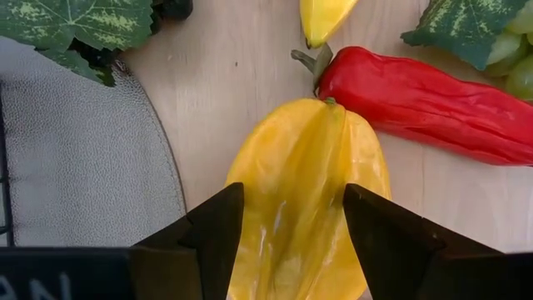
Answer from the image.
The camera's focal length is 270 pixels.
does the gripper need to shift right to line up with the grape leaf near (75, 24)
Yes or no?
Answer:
no
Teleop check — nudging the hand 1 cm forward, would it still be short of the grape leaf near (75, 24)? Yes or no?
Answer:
yes
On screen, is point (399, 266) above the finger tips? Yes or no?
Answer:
No.
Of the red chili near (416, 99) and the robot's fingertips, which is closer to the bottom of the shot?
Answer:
The robot's fingertips are nearer the bottom of the shot than the red chili near (416, 99).
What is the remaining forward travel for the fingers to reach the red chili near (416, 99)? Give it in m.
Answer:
Around 0.030 m forward.
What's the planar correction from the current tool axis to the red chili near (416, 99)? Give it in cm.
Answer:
It's 5.9 cm right and 3.6 cm up in the gripper's frame.
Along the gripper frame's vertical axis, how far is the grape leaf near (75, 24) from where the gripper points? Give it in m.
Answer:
You'd move 0.068 m up.
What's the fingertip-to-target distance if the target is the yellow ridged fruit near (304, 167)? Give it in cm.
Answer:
About 1.4 cm straight-line.
